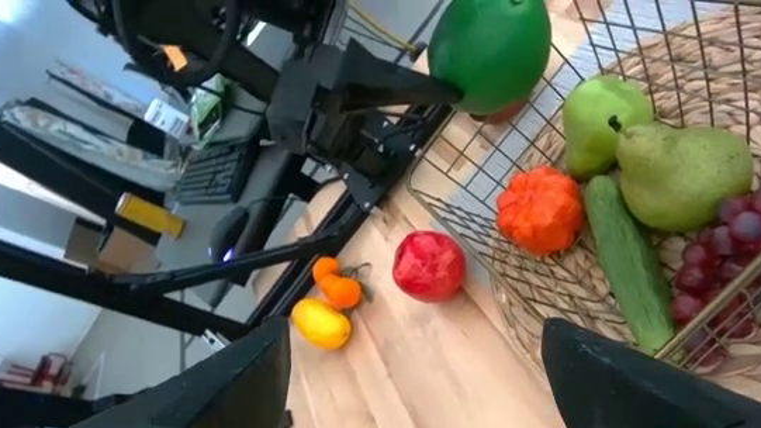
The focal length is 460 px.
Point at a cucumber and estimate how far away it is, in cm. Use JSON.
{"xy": [626, 261], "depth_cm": 34.1}
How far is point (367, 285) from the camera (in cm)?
64.7
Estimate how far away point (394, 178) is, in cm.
67.6
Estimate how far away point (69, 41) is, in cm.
501.4
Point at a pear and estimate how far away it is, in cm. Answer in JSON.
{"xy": [680, 173], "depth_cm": 30.7}
